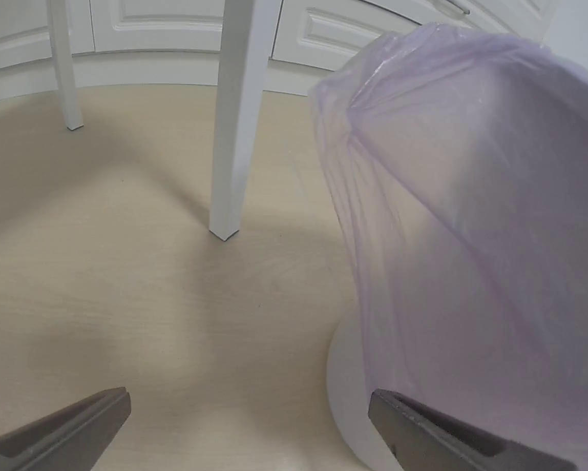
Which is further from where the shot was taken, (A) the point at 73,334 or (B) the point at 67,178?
(B) the point at 67,178

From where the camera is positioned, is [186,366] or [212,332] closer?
[186,366]

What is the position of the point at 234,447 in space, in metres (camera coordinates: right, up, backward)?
(-0.038, -0.154, -0.154)

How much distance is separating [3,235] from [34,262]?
0.239 ft

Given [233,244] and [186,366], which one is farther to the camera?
[233,244]

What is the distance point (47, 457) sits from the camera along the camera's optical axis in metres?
0.031

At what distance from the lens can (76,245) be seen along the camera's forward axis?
0.218m

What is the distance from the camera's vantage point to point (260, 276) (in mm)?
262

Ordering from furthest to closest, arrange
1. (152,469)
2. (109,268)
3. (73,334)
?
(109,268) → (73,334) → (152,469)

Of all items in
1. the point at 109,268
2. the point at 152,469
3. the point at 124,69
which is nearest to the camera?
the point at 152,469

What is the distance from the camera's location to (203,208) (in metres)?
0.302

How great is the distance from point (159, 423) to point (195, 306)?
103 mm

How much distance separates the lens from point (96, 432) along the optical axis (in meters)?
0.054

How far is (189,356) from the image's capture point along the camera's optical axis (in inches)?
7.42

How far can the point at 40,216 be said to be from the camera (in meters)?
0.225

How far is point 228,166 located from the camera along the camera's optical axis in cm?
21.8

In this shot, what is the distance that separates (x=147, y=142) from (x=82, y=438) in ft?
1.379

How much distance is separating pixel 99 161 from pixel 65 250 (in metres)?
0.165

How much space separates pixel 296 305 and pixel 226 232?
0.340 feet

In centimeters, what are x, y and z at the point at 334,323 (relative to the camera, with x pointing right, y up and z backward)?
(4.2, -8.5, -25.5)

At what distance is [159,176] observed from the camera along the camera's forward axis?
0.321 metres

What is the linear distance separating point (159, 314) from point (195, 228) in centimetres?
10.7

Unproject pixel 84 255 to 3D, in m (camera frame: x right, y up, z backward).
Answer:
(-0.207, -0.016, -0.214)
